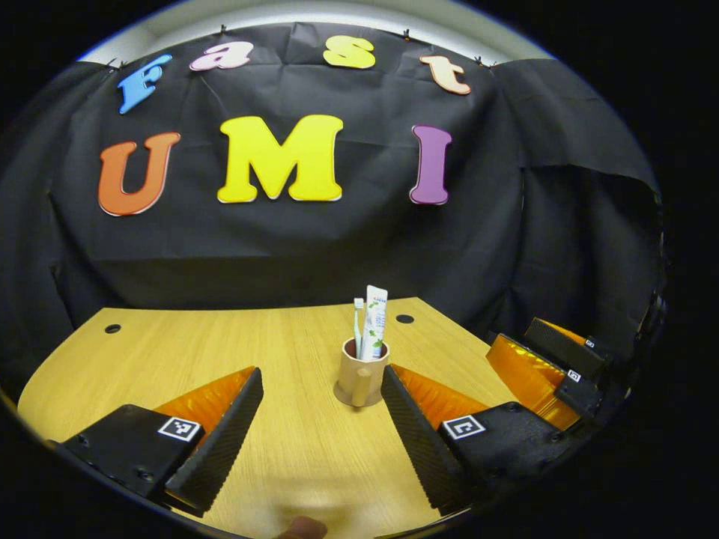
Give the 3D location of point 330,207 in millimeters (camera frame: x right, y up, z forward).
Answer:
(-47, 120, 394)

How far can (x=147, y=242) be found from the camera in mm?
292

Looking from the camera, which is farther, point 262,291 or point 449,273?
point 449,273

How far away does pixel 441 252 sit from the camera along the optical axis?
0.52m

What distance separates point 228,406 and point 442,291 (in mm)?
541

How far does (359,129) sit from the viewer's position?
0.37 metres

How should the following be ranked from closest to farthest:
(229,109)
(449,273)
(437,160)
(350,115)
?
(229,109) → (350,115) → (437,160) → (449,273)

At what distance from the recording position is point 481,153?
479 millimetres

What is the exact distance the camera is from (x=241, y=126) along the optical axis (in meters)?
0.30

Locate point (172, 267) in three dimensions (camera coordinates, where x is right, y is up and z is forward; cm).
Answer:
(-32.5, 0.7, 32.7)

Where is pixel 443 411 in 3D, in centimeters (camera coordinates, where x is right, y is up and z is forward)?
(4.0, -7.0, 8.4)

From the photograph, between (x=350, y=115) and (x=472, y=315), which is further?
(x=472, y=315)

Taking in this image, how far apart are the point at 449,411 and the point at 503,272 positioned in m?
0.63

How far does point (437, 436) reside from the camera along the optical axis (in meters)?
0.07

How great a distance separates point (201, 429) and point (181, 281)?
0.39 m

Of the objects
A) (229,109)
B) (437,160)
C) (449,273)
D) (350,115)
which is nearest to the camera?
(229,109)

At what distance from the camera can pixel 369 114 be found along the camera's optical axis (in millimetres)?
372

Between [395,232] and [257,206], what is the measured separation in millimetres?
259

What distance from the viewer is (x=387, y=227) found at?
0.45m

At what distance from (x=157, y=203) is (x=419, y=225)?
1.634 ft

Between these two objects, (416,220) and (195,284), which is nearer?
(195,284)

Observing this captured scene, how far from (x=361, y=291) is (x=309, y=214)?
200 millimetres

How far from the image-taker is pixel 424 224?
1.567 feet
